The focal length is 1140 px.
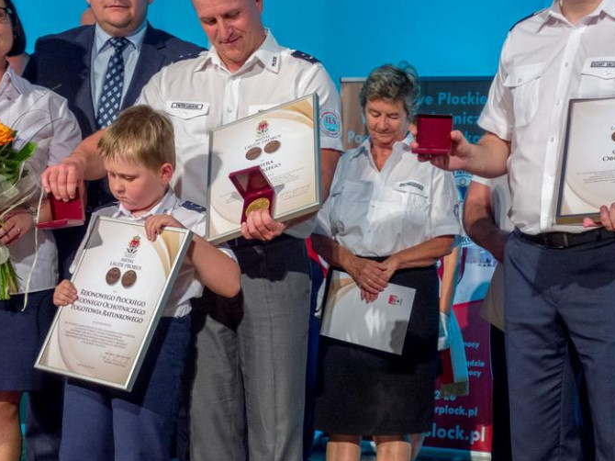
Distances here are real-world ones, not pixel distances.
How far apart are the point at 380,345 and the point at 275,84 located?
1.28 meters

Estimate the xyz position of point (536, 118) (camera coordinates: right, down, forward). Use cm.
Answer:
(56, -27, 283)

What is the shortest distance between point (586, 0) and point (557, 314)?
2.50 feet

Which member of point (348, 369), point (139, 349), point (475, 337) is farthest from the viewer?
point (475, 337)

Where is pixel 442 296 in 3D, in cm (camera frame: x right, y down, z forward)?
(57, 28, 485)

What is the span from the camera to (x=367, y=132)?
474 cm

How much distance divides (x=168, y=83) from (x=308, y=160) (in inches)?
25.9

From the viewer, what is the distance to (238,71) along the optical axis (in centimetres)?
307

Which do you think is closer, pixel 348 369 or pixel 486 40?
pixel 348 369

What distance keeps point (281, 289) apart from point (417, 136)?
0.60 m

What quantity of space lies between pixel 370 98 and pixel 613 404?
1757mm

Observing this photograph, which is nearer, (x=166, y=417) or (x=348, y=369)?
(x=166, y=417)

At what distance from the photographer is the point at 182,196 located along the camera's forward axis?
3110mm

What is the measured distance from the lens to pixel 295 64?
3.05 metres

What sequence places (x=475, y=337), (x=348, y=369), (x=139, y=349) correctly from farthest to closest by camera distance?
1. (x=475, y=337)
2. (x=348, y=369)
3. (x=139, y=349)

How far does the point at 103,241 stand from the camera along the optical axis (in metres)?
2.81

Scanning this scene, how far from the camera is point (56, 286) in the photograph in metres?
2.97

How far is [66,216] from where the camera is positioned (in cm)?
278

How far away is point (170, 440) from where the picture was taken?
2.87m

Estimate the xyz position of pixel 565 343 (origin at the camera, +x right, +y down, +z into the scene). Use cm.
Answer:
(63, 28, 284)

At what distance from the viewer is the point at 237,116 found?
305 cm

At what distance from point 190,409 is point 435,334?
52.8 inches
